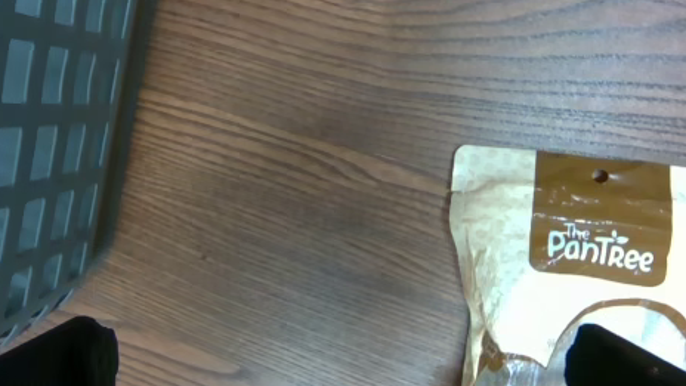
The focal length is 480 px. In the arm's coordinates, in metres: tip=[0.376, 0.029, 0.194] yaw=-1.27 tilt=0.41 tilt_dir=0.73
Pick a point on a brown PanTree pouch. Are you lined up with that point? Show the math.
Brown PanTree pouch: pixel (605, 241)
Going straight down, the gripper lands at: (394, 204)
Error right in the picture ≈ 0.110 m
Error up in the picture ≈ -0.012 m
Picture right, in the arm's axes = (cos(yaw), sin(yaw)) = (cos(-1.27), sin(-1.27)) = (0.296, -0.955)
Picture up, in the arm's axes = (-sin(yaw), cos(yaw)) = (0.955, 0.296)
Move = error right · picture right + error up · picture up = 0.110 · (0.296, -0.955) + (-0.012) · (0.955, 0.296) = (0.021, -0.109) m
New position = tip + move = (0.376, 0.029) + (0.021, -0.109) = (0.397, -0.080) m
Length of the move = √(0.021² + (-0.109)²) = 0.111 m
Lined up (within 0.02 m)? 0.111 ≥ 0.02, so no
